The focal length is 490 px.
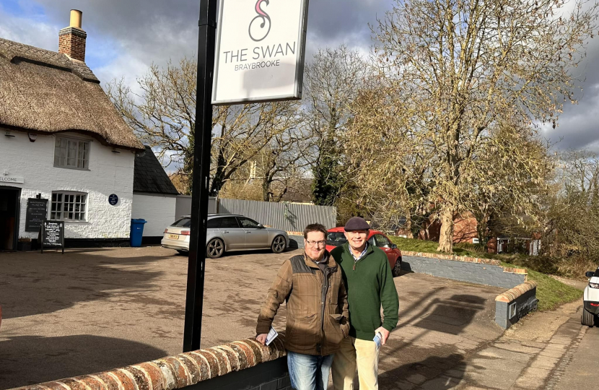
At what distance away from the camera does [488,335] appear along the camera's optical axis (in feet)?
31.1

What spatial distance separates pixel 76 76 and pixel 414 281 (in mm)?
16239

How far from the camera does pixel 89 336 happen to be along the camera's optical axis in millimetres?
6570

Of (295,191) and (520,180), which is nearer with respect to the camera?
(520,180)

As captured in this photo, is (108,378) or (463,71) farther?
(463,71)

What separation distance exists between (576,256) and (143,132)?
25.4 meters

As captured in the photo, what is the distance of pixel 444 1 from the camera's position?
19.1 metres

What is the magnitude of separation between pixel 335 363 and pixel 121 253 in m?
15.1

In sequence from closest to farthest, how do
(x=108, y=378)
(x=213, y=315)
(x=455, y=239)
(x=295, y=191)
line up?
(x=108, y=378)
(x=213, y=315)
(x=455, y=239)
(x=295, y=191)

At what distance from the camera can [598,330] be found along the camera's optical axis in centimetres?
1058

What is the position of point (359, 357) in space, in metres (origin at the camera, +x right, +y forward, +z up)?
(0.50, 4.08, -1.36)

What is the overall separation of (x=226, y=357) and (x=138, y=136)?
95.6ft

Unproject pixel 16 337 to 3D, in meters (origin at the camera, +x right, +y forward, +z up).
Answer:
(-3.63, 6.27, -1.83)

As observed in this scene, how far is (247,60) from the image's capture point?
13.2 ft

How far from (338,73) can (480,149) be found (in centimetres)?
1780

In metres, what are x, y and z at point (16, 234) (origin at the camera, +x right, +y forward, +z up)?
(-9.86, 16.98, -1.37)

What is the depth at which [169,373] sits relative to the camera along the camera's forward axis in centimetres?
309

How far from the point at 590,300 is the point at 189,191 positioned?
1129 inches

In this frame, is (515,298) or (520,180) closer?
(515,298)

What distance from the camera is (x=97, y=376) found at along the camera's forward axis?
2.80 meters

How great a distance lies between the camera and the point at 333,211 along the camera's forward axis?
101 ft

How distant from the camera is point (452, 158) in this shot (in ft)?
62.1

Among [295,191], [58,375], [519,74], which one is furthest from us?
[295,191]
